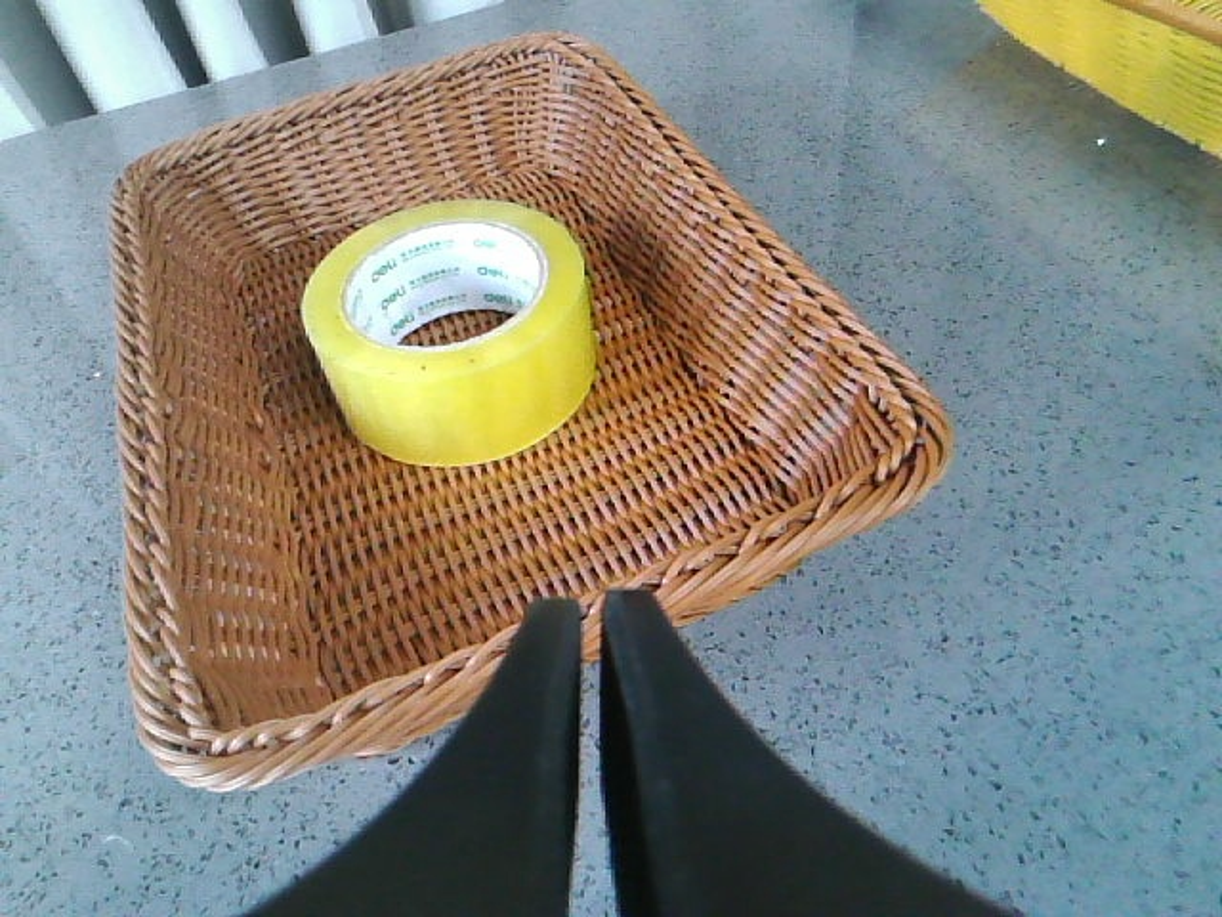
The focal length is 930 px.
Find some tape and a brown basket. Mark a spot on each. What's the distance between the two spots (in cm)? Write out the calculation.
Tape: pixel (478, 400), depth ≈ 33.3 cm
Brown basket: pixel (329, 593), depth ≈ 32.5 cm
Difference in the image plane ≈ 8.4 cm
Depth difference = 33.3 - 32.5 = 0.8 cm
Total distance = √(difference in the image plane² + depth difference²) = √(8.4² + 0.8²) = 8.4 cm
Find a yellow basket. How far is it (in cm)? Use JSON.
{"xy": [1148, 52], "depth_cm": 47.3}
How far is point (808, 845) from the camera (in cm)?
6.5
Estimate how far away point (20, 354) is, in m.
0.45
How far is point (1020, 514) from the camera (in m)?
0.33
